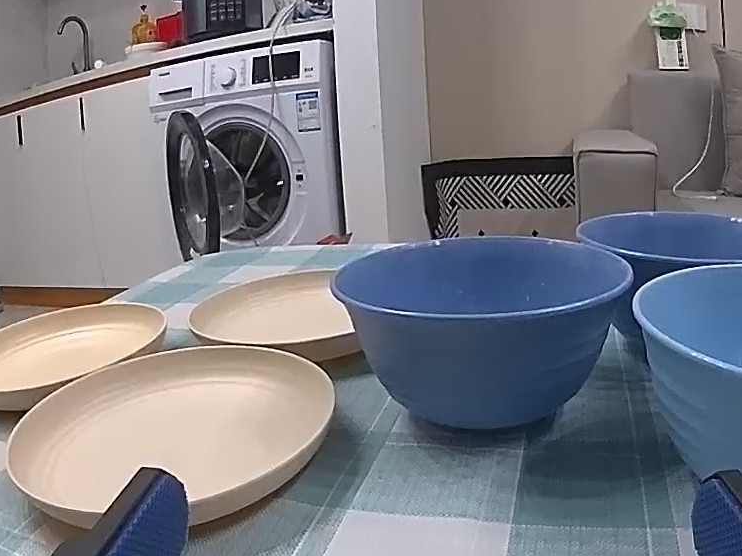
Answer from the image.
Prompt: Is the 5 cm finger gap too small to fit the large blue bowl at (481, 332)?
[A] Yes
[B] No
Response: [A] Yes

Prompt: If the robot picked up the cream plate at (292, 314) and carried it to the tan plate at (231, 423), would that object end up farther from the camera or closer to it than where it started?
[A] closer
[B] farther
Response: [A] closer

Prompt: Looking at this image, is the large blue bowl at (481, 332) placed to the right or the left of the tan plate at (231, 423)?
[A] right
[B] left
Response: [A] right

